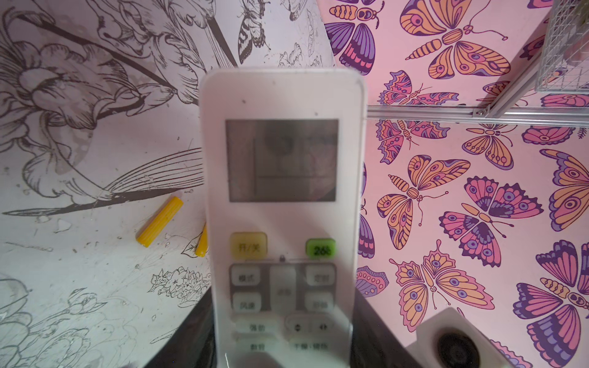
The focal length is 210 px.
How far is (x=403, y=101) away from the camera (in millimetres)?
697

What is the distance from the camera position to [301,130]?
61mm

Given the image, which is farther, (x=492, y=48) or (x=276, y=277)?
(x=492, y=48)

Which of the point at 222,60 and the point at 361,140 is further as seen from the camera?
the point at 222,60

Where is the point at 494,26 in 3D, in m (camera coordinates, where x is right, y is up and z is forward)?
(0.407, 0.275, 0.397)

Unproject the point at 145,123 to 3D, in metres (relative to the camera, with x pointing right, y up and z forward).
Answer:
(-0.104, 0.040, 0.158)

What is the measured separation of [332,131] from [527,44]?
2.110ft

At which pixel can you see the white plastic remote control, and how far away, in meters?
(280, 159), 0.061 meters

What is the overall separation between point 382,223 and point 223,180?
76.0cm

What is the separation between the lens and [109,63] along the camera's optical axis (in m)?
0.133

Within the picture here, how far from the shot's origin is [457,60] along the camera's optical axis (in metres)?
0.491

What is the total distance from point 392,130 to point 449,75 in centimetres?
23.0

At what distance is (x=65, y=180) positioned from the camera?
0.124 meters

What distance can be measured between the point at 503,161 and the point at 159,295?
0.871m

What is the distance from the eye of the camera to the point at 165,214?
175 millimetres

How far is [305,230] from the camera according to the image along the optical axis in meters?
0.066

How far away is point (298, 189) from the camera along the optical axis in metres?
0.064

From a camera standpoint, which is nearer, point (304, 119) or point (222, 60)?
point (304, 119)

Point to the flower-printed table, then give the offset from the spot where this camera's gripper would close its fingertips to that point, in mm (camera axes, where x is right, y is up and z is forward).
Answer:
[95,287], offset (-131, -20, 51)
